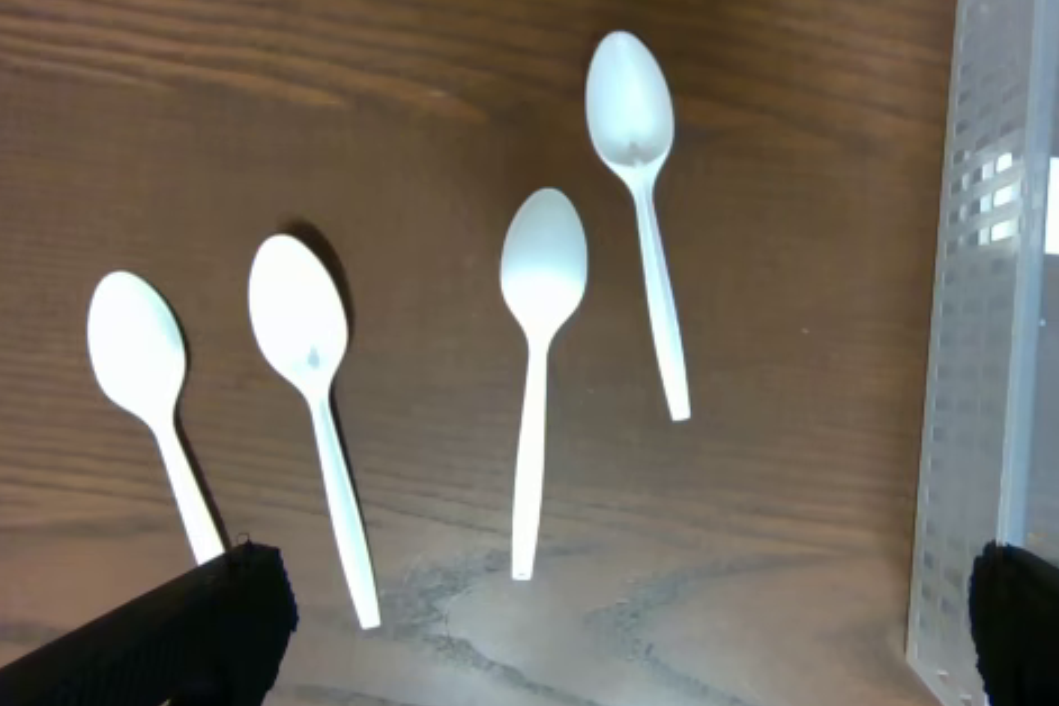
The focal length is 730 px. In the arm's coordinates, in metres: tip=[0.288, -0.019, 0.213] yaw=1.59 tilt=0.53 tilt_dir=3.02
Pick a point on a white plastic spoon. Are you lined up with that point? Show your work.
White plastic spoon: at (542, 255)
Where the gripper would land: (576, 440)
Offset right in the picture ≈ -0.015 m
Offset up in the picture ≈ 0.080 m
Picture right, in the arm's axes = (cos(yaw), sin(yaw)) = (cos(1.59), sin(1.59)) = (-0.019, 1.000)
Picture up, in the arm's axes = (-sin(yaw), cos(yaw)) = (-1.000, -0.019)
Move = offset right × picture right + offset up × picture up = -0.015 × (-0.019, 1.000) + 0.080 × (-1.000, -0.019) = (-0.080, -0.017) m
New position = tip + move = (0.288, -0.019) + (-0.080, -0.017) = (0.208, -0.036) m
Distance to move = √((-0.080)² + (-0.017)²) = 0.082 m
Lined up (within 0.02 m)? 0.082 ≥ 0.02, so no
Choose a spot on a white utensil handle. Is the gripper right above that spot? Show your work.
White utensil handle: at (342, 509)
Where the gripper would land: (576, 440)
Offset right in the picture ≈ -0.099 m
Offset up in the picture ≈ -0.029 m
Picture right, in the arm's axes = (cos(yaw), sin(yaw)) = (cos(1.59), sin(1.59)) = (-0.019, 1.000)
Picture up, in the arm's axes = (-sin(yaw), cos(yaw)) = (-1.000, -0.019)
Move = offset right × picture right + offset up × picture up = -0.099 × (-0.019, 1.000) + (-0.029) × (-1.000, -0.019) = (0.031, -0.098) m
New position = tip + move = (0.288, -0.019) + (0.031, -0.098) = (0.319, -0.117) m
Distance to move = √(0.031² + (-0.098)²) = 0.103 m
Lined up (within 0.02 m)? 0.103 ≥ 0.02, so no
